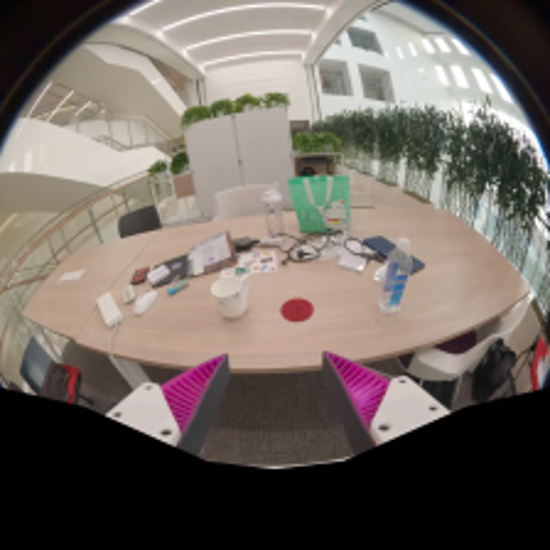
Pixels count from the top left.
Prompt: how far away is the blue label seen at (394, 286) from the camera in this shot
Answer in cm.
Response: 47.3 centimeters

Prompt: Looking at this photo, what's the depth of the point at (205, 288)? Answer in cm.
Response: 71.3 centimeters

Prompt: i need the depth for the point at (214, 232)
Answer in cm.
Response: 113.0 centimeters

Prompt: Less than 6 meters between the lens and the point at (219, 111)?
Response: yes

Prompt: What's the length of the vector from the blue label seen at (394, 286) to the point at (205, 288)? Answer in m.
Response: 0.588 meters

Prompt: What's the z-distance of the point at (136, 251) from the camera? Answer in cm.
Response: 108.5 centimeters

